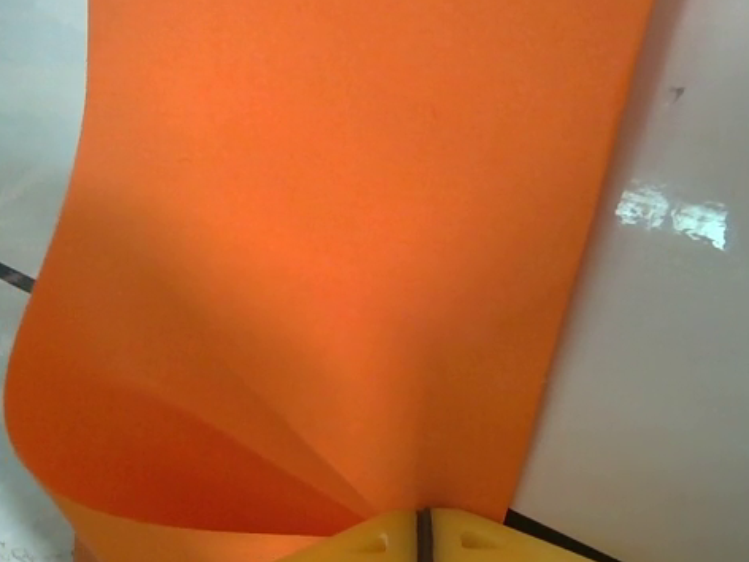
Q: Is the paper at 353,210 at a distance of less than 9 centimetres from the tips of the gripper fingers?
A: yes
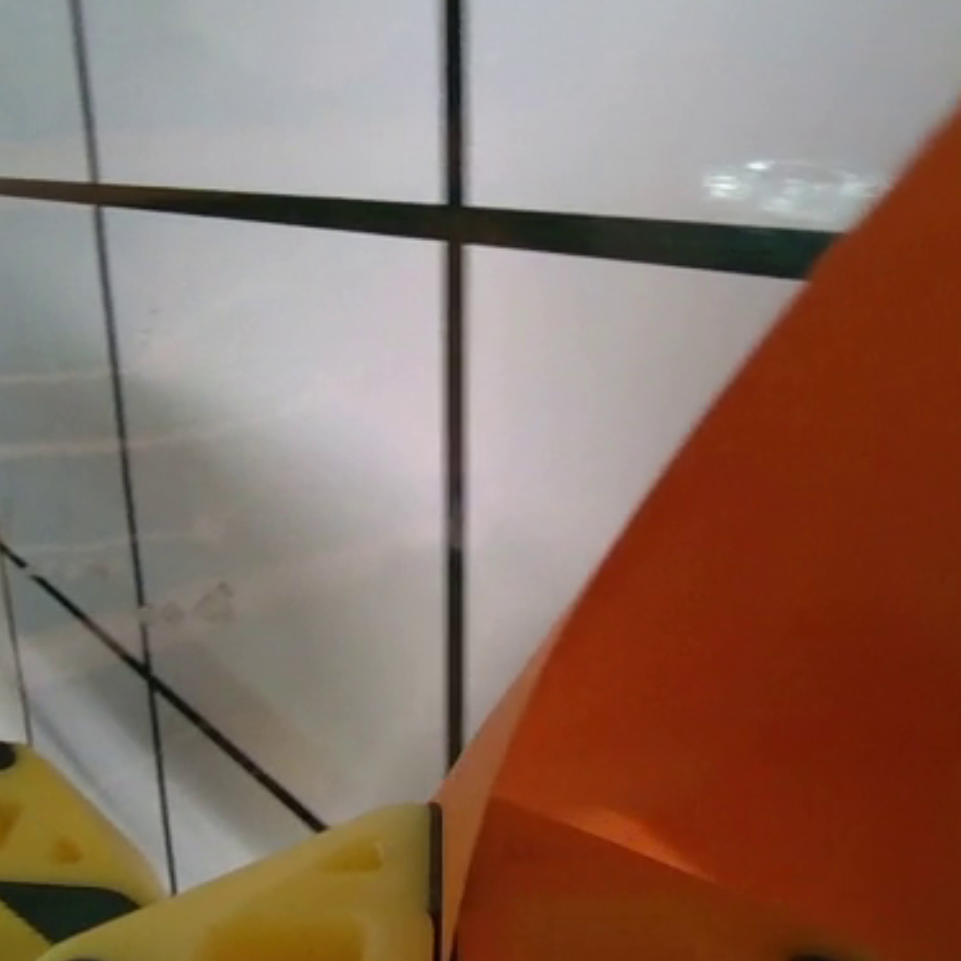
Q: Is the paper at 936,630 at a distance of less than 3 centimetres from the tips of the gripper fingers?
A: no
